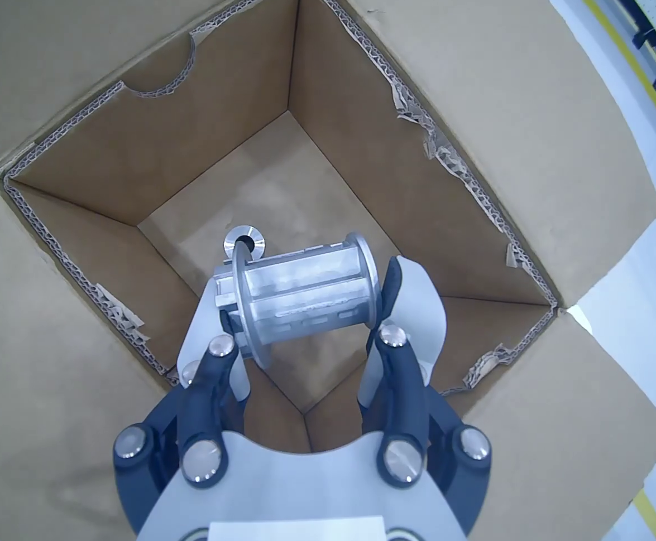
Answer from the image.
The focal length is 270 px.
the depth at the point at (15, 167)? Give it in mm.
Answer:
139 millimeters
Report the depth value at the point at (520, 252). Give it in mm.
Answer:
199 millimeters
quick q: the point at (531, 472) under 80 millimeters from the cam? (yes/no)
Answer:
no
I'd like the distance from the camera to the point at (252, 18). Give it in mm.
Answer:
177 millimeters
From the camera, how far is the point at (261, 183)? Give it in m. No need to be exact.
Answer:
0.31 meters
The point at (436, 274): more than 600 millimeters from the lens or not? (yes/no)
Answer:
no
